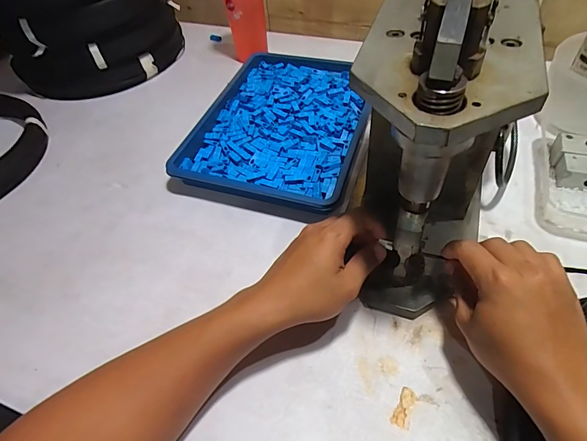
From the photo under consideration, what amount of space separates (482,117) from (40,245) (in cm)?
50.2

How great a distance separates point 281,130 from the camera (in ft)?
1.847

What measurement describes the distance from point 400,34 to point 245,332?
0.283 meters

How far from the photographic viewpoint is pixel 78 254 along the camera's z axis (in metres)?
0.465

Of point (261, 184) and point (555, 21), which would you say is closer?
point (261, 184)

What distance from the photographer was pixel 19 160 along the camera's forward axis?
0.549 m

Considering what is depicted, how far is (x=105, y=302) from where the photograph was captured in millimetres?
423

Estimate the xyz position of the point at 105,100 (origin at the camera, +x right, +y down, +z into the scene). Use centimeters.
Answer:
(-33.4, -21.3, 67.3)

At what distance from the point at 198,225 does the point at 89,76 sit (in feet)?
1.239

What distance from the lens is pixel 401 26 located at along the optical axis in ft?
1.044

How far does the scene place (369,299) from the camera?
391 mm

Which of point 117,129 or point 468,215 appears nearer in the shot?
point 468,215

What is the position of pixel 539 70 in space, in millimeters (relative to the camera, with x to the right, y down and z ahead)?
(173, -106, 259)

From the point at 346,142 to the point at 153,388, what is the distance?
0.378m

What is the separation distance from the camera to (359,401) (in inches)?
13.38

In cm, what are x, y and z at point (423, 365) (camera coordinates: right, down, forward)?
(12.2, 13.6, 35.4)

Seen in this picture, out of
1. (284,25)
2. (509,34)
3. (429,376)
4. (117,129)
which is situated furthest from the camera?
(284,25)

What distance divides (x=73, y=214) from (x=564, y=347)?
54.9 cm

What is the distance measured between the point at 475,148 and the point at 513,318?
16.8cm

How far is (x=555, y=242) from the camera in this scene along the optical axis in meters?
0.424

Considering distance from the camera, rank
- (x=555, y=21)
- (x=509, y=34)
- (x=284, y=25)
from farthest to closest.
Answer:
(x=284, y=25), (x=555, y=21), (x=509, y=34)

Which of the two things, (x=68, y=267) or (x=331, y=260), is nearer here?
(x=331, y=260)

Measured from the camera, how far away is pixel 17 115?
0.673 m
